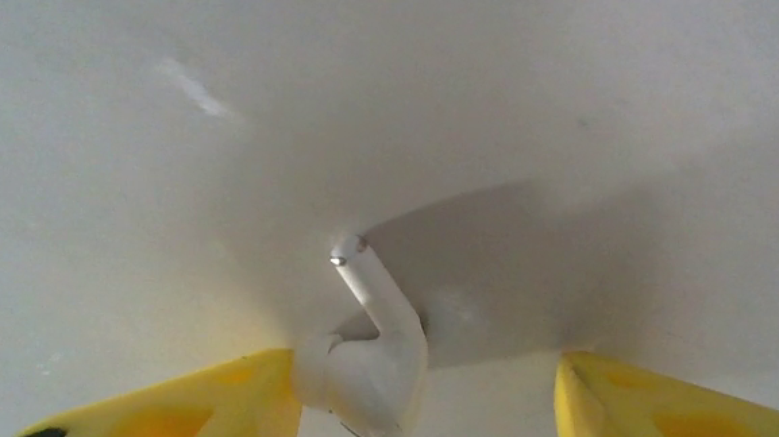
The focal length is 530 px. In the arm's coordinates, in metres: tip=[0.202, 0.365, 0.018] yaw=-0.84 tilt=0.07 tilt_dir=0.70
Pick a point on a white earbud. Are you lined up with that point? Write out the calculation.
White earbud: at (367, 381)
Going straight down, the gripper lands at: (428, 376)
Offset right in the image ~ -0.010 m
Offset up in the image ~ 0.007 m
Image right, in the arm's axes = (cos(yaw), sin(yaw)) = (cos(-0.84), sin(-0.84)) = (0.667, -0.745)
Image up, in the arm's axes = (-sin(yaw), cos(yaw)) = (0.745, 0.667)
Move = offset right * image right + offset up * image up = -0.010 * (0.667, -0.745) + 0.007 * (0.745, 0.667) = (-0.001, 0.012) m
Target = tip + move = (0.202, 0.365) + (-0.001, 0.012) = (0.201, 0.377) m
Length of the move = sqrt((-0.001)**2 + 0.012**2) = 0.012 m
Lined up (within 0.02 m)? 0.012 < 0.02, so yes
